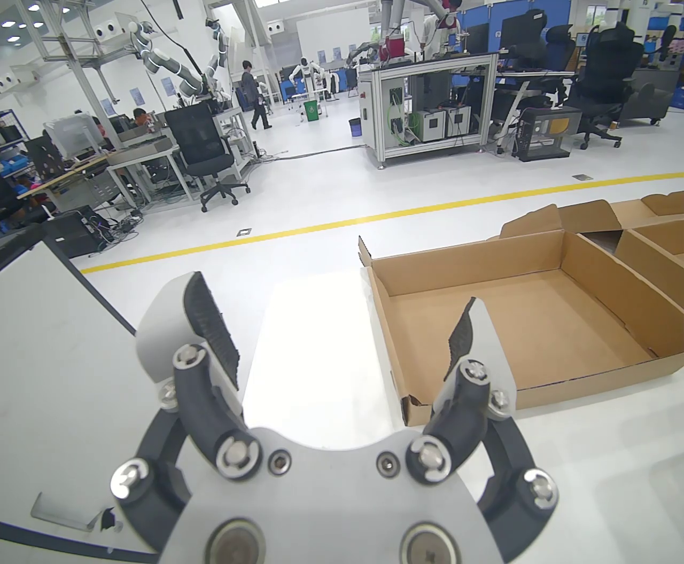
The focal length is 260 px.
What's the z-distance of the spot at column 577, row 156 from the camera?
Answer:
~235 centimetres.
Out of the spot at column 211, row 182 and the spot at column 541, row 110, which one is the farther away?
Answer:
The spot at column 211, row 182.
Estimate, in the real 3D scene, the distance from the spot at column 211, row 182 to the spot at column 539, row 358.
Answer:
~375 centimetres.
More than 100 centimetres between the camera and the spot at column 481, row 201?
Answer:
Yes.
